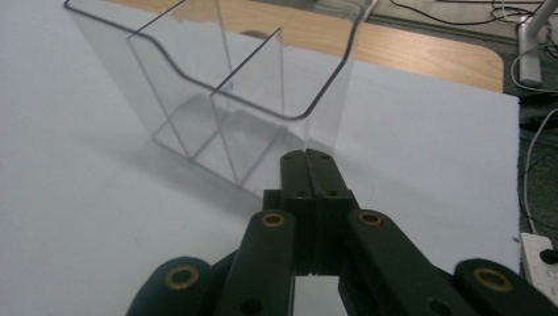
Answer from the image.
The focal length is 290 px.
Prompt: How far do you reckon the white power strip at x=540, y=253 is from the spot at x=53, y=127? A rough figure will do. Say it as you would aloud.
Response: One hundred three centimetres.

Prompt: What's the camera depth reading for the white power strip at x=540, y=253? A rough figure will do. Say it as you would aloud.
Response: Seventy-three centimetres.

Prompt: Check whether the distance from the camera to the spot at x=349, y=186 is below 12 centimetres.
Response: No.

